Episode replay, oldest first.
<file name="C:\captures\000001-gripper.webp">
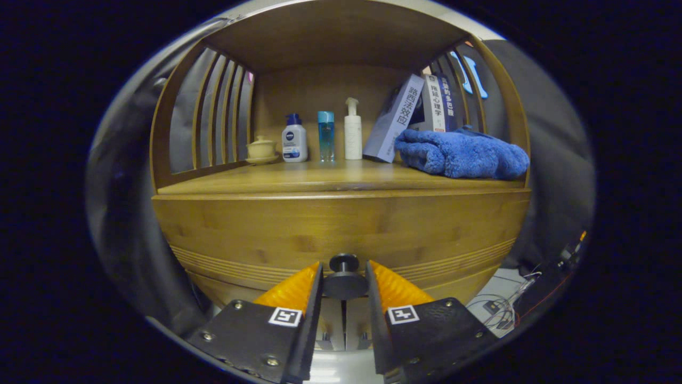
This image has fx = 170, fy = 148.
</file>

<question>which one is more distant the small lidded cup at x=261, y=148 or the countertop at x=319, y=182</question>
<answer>small lidded cup</answer>
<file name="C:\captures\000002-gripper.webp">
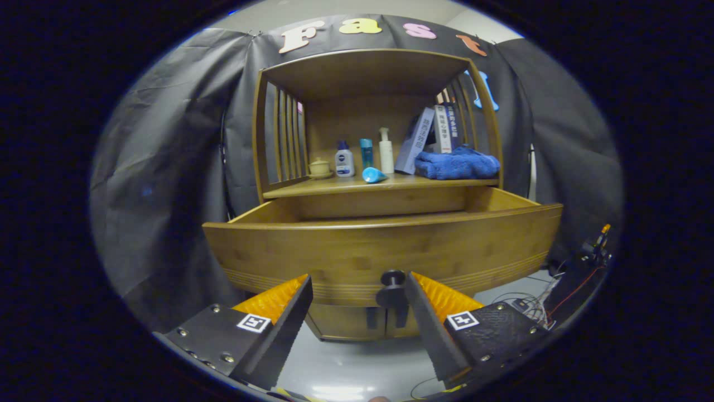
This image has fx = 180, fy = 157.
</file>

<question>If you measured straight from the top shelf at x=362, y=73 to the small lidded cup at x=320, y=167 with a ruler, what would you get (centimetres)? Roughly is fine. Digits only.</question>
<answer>38</answer>
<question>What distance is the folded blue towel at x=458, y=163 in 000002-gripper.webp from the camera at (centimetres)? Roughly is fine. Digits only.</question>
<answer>33</answer>
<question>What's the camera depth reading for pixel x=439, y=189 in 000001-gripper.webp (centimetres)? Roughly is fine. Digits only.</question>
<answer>14</answer>
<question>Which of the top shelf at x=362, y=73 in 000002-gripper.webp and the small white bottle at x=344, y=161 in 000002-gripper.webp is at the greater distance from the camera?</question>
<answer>small white bottle</answer>
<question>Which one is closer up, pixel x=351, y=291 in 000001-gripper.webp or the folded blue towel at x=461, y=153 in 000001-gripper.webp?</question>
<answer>pixel x=351, y=291 in 000001-gripper.webp</answer>
